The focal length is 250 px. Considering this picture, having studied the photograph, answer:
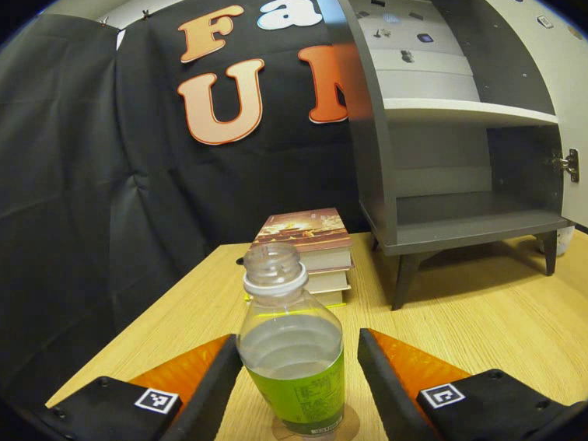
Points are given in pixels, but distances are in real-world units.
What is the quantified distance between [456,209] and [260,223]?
59.2 cm

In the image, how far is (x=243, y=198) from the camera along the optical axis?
0.796 m

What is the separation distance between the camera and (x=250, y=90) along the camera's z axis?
0.683 meters

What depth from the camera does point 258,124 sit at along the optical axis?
0.717m

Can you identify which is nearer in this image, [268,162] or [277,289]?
[277,289]

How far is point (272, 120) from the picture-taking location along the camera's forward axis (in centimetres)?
70.6

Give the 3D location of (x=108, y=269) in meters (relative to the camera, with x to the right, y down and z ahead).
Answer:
(-0.624, 0.184, 0.650)

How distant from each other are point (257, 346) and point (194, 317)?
39.1 centimetres

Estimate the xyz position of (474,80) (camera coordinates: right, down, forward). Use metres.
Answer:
(0.489, -0.435, 0.431)

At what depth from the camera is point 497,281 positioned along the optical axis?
1.157ft

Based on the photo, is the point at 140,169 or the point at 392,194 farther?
the point at 140,169

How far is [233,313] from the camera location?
445 mm

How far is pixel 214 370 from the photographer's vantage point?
96 millimetres

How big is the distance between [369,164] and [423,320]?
0.300 meters

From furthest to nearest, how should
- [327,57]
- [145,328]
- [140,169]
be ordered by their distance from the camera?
[140,169], [327,57], [145,328]

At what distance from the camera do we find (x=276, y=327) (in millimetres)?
116

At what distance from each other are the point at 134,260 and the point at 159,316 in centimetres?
43.4
